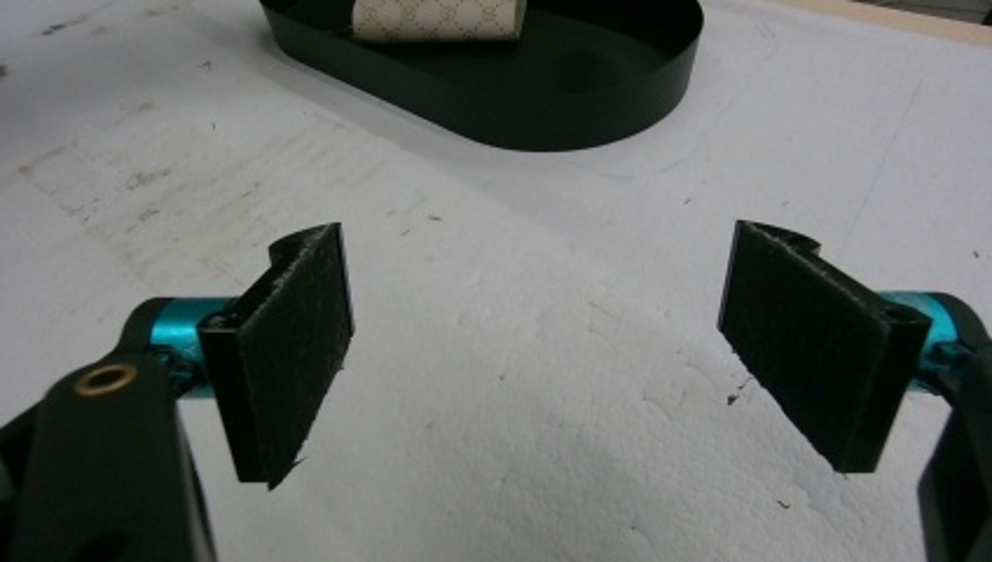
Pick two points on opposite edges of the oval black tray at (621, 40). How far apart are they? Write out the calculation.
Real size ≈ 19.5 cm
Edges: (333, 74), (689, 74)
Size in the image = 689 − 333 = 356 px
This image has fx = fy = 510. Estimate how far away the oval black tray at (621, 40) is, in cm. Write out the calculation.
Distance = focal length × real size / size in the image = 510 × 19.5 / 356 = 27.9 cm
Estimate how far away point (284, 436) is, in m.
0.080
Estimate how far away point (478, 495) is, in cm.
14.3
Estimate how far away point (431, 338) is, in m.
0.178
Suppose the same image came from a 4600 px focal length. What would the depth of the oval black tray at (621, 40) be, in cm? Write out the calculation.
Distance = focal length × real size / size in the image = 4600 × 19.5 / 356 = 252.0 cm
